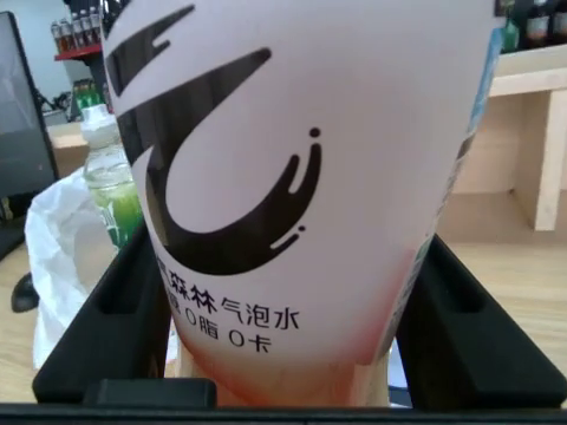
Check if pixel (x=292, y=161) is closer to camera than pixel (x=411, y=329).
yes
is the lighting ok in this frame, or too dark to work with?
The lighting is fine, the scene is bright enough to see clearly.
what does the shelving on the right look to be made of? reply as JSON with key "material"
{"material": "wood"}
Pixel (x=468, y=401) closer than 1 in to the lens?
no
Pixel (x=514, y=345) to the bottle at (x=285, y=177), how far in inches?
2.2 in
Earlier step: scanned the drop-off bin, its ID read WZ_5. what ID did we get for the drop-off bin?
The drop-off bin ID was WZ_5.
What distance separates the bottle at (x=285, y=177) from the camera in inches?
2.3 in
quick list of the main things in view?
Labelled drink bottle, gripper jaws, green bottle, white plastic bag, dark screen, shelves
